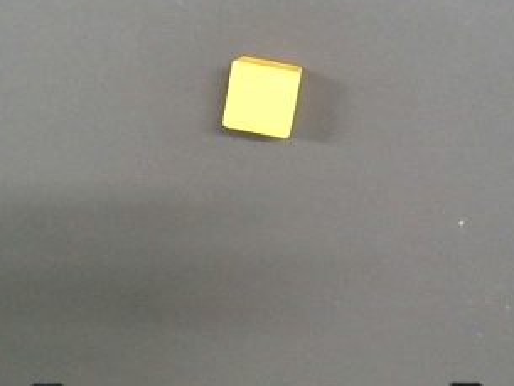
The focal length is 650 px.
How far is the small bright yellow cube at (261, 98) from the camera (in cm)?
46.8
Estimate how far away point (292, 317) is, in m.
0.57
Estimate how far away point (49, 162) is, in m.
0.54
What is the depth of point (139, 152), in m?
0.54
